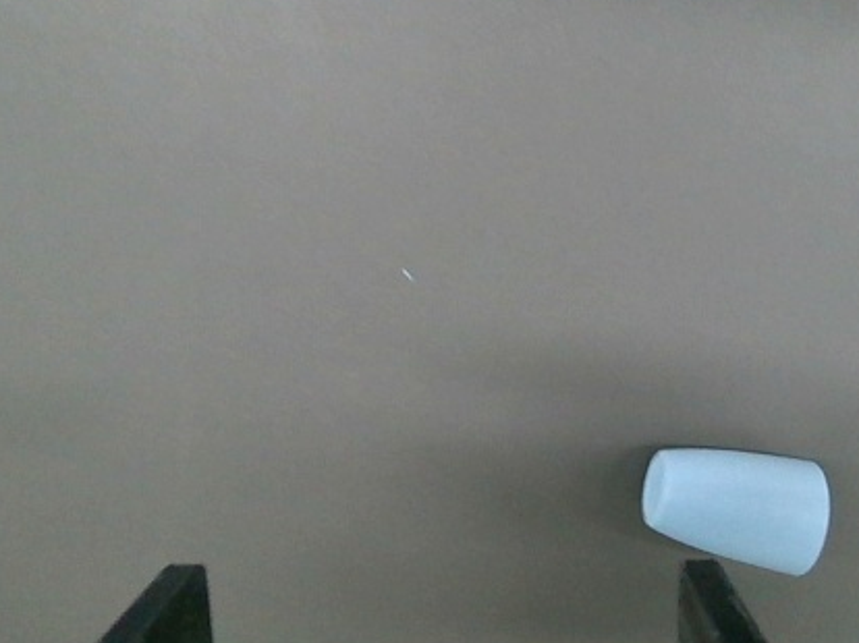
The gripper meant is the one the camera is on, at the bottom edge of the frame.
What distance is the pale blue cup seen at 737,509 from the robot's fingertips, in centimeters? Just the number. 38.3
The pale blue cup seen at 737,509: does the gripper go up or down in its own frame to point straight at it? down
